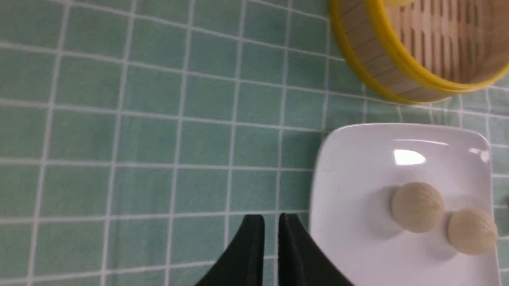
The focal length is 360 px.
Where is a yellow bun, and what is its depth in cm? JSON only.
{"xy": [418, 201], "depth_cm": 34.7}
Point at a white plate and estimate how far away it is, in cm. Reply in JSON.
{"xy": [377, 157], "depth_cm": 37.3}
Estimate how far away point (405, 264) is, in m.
0.37
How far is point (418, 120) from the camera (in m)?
0.41
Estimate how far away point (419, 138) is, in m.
0.39
